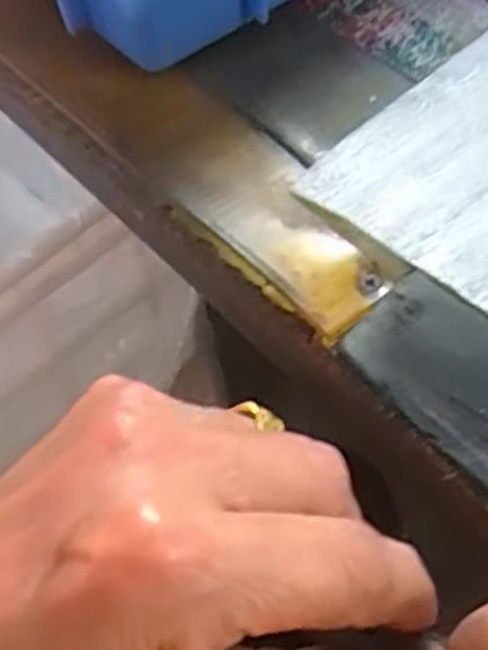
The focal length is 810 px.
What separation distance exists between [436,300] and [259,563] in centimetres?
14.5

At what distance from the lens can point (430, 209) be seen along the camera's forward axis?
11.24 inches

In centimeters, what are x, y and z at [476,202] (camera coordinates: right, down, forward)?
(8.4, -4.5, 29.0)

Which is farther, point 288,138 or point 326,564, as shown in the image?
point 288,138

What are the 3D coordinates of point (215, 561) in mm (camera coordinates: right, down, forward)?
(-5, 40, 144)

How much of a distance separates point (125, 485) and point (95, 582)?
0.66 inches

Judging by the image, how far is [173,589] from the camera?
0.141 meters

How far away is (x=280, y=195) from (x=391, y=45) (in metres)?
0.102

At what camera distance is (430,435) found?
24.7cm

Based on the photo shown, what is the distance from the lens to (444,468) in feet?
0.805

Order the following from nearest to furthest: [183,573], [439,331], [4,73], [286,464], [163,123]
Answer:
[183,573] < [286,464] < [439,331] < [163,123] < [4,73]

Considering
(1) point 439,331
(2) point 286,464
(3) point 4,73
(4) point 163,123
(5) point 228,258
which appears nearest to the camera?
(2) point 286,464

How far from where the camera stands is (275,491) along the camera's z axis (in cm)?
16.9

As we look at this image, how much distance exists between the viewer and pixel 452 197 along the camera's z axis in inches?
11.39

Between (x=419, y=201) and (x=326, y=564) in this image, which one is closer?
(x=326, y=564)

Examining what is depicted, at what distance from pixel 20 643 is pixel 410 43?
0.954ft

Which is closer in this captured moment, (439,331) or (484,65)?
(439,331)

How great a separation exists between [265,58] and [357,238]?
0.336ft

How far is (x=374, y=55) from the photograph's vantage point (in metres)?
0.343

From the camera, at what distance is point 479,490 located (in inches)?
9.44

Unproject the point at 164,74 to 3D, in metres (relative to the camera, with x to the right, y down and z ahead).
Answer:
(-0.033, -0.106, 0.334)

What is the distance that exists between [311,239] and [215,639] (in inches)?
6.73

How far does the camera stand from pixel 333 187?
0.979 feet
